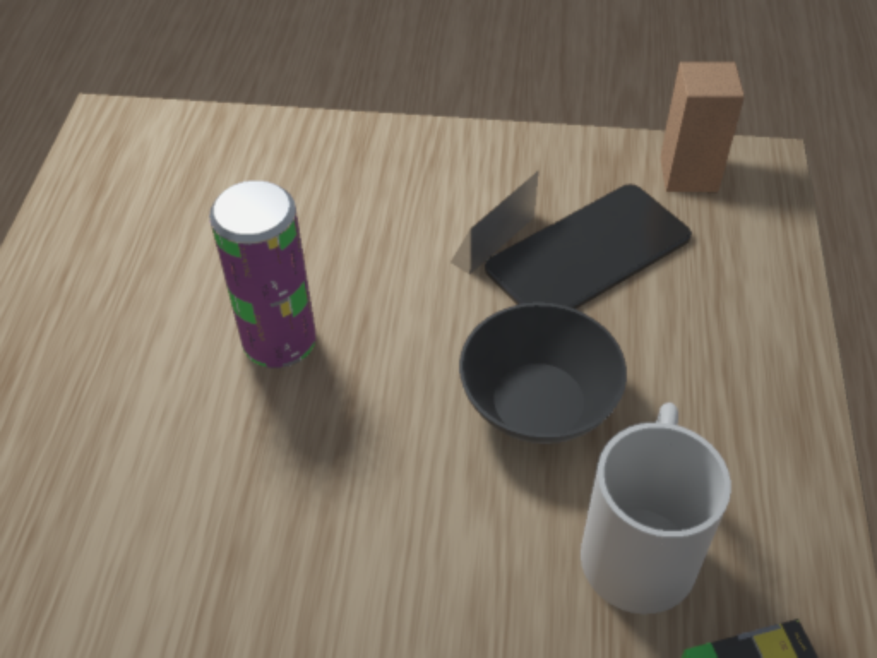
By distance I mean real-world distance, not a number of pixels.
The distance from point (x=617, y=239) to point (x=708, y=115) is 11.2 cm.
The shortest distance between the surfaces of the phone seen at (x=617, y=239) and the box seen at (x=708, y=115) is 1.7 cm.
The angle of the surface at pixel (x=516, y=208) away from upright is 0°.
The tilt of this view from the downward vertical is 39°.
